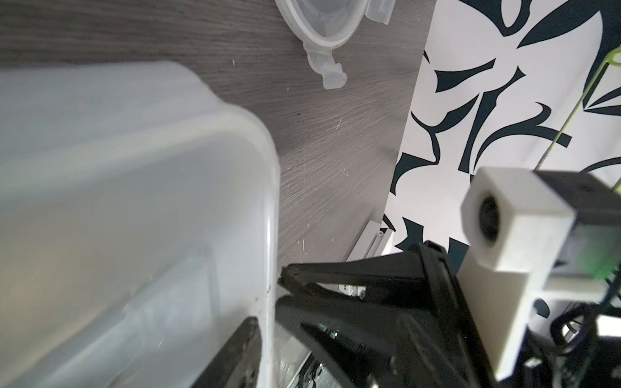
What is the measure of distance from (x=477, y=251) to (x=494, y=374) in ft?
0.159

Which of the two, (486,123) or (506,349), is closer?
(506,349)

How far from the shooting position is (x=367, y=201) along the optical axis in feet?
1.626

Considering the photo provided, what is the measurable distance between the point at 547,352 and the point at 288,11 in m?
0.225

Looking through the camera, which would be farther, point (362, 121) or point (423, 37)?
point (423, 37)

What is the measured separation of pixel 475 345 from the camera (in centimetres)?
10.9

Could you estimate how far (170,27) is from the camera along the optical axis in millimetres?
108

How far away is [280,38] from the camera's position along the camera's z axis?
0.526 ft

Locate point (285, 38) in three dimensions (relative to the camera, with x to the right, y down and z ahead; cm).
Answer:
(-1.6, -9.3, 16.4)

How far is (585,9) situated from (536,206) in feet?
1.866

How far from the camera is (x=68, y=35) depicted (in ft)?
0.278

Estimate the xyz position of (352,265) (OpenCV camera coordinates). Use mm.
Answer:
(22, 34, 135)

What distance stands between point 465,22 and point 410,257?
21.19 inches

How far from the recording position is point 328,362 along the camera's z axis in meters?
0.128

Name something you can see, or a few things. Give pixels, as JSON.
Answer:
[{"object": "round lid", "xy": [325, 0]}]

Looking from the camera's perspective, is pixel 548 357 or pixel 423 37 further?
pixel 423 37

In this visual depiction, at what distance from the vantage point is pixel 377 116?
0.381m

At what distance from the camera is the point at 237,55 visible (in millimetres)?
139
